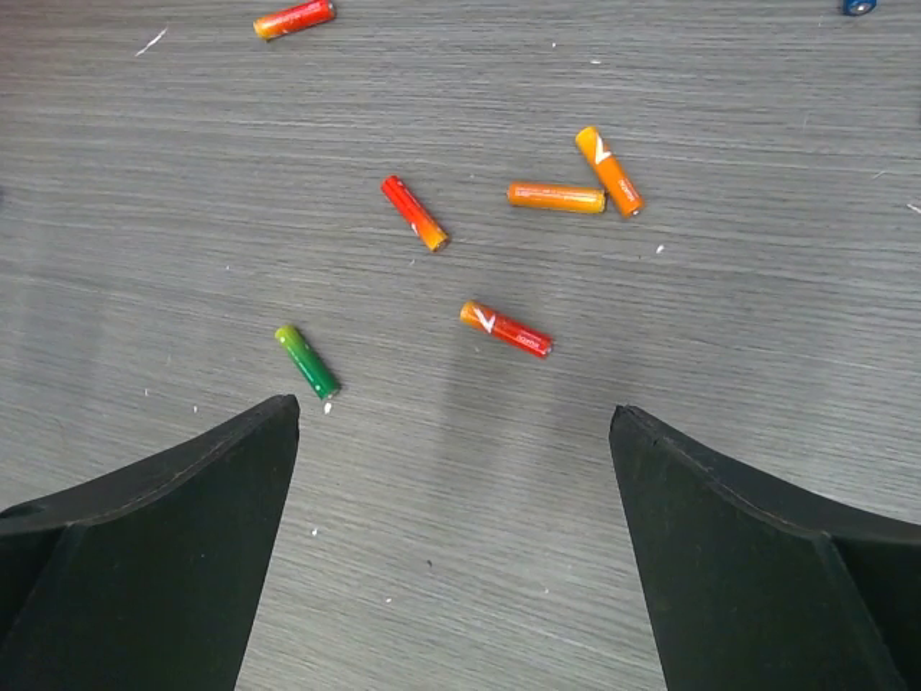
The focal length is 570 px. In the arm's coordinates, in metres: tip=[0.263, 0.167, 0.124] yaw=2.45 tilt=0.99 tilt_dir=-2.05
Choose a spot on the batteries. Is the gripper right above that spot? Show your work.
Batteries: pixel (505, 330)
Where the gripper would land: (529, 405)
Offset right in the picture ≈ -0.009 m
Offset up in the picture ≈ 0.033 m
Picture right, in the arm's axes = (cos(yaw), sin(yaw)) = (cos(2.45), sin(2.45)) = (-0.770, 0.638)
Picture up, in the arm's axes = (-sin(yaw), cos(yaw)) = (-0.638, -0.770)
Move = offset right × picture right + offset up × picture up = -0.009 × (-0.770, 0.638) + 0.033 × (-0.638, -0.770) = (-0.014, -0.031) m
New position = tip + move = (0.263, 0.167) + (-0.014, -0.031) = (0.249, 0.136) m
Distance to move = √((-0.014)² + (-0.031)²) = 0.034 m
Lined up (within 0.02 m)? 0.034 ≥ 0.02, so no
